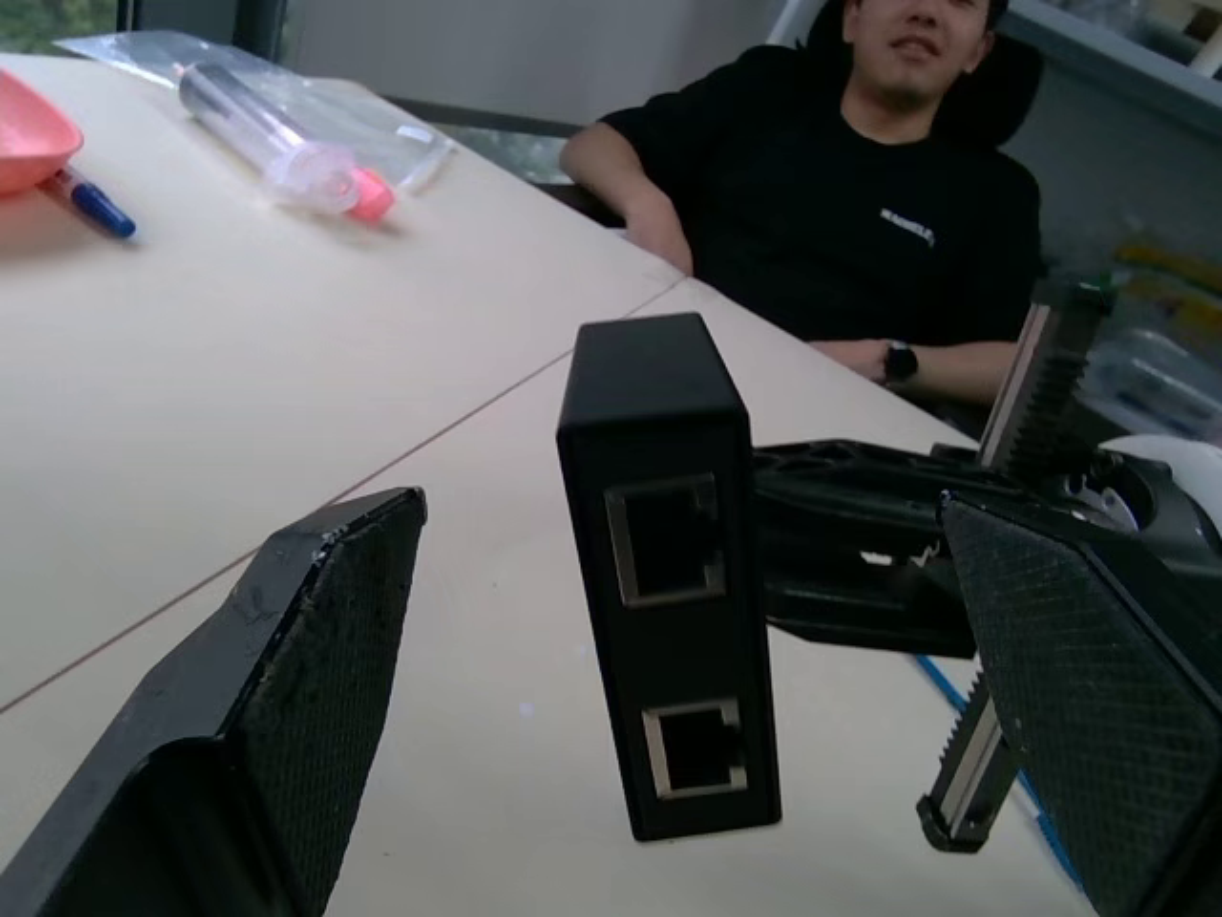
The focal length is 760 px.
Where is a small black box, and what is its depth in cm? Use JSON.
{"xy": [655, 428], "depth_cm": 8.7}
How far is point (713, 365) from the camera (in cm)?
10.4
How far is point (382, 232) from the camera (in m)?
0.497
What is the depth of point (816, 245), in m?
0.891
